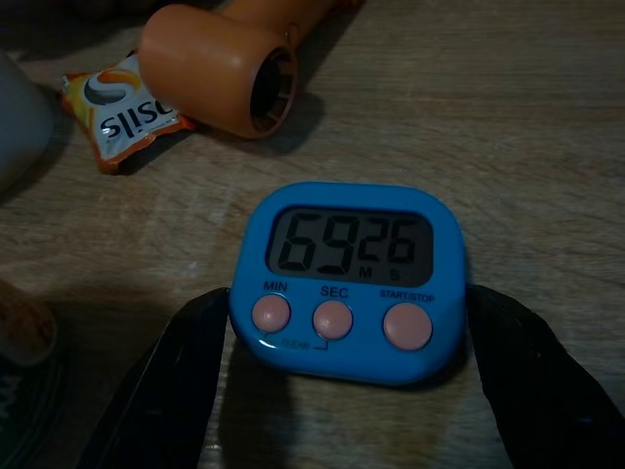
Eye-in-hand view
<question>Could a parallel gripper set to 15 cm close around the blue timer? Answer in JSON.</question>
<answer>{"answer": true}</answer>
